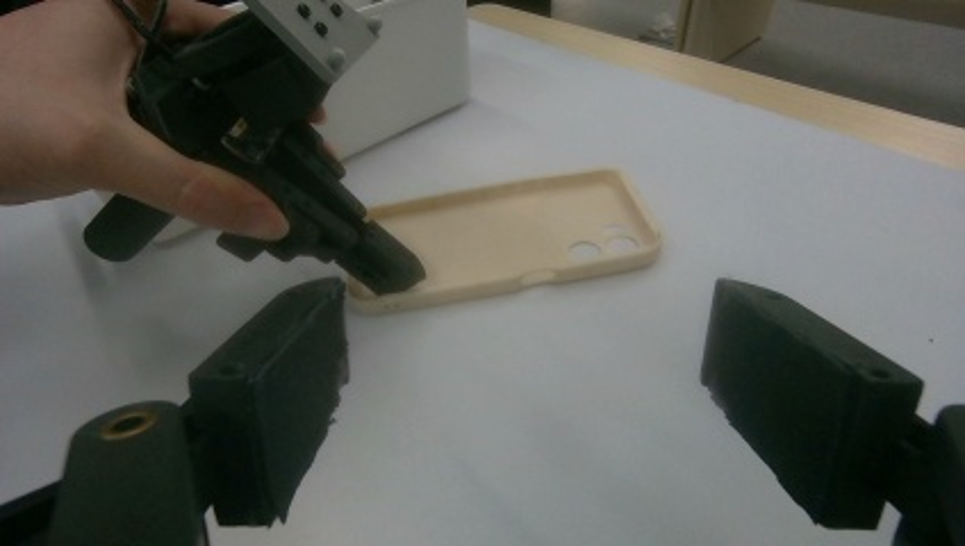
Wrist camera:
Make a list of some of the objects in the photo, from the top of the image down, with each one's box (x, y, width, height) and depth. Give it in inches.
- white box: [319, 0, 150, 157]; 13.9 in
- beige phone case: [348, 171, 314, 143]; 11.3 in

